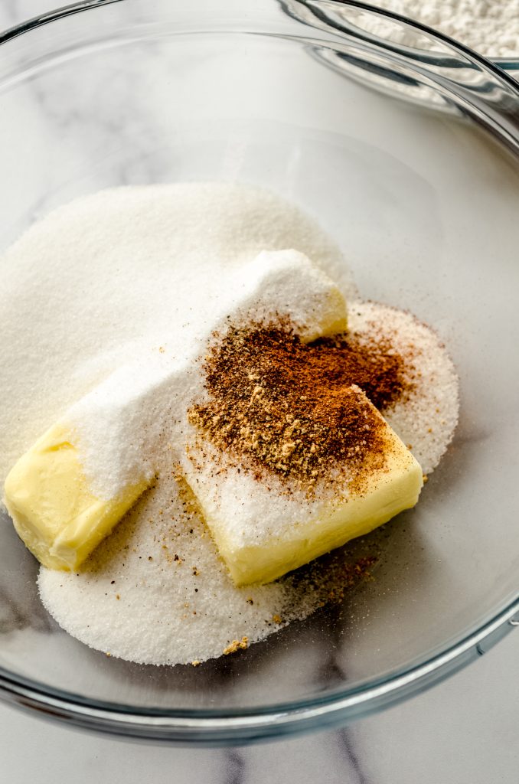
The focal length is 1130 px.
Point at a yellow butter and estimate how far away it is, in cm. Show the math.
Pixel: (307, 525)
Edges: (213, 534), (422, 483)
Apparent size = sqrt((422 - 213)^2 + (534 - 483)^2) = 215 px
Real size ≈ 6.0 cm
Distance = focal length * real size / apparent size = 1130 * 6.0 / 215 = 31.5 cm
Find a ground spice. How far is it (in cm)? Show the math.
Pixel: (298, 400)
Edges: (194, 405), (400, 397)
Apparent size = sqrt((400 - 194)^2 + (405 - 397)^2) = 206 px
Real size ≈ 5.9 cm
Distance = focal length * real size / apparent size = 1130 * 5.9 / 206 = 32.4 cm
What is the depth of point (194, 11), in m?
0.376
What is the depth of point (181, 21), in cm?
37.8
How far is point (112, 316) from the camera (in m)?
0.351
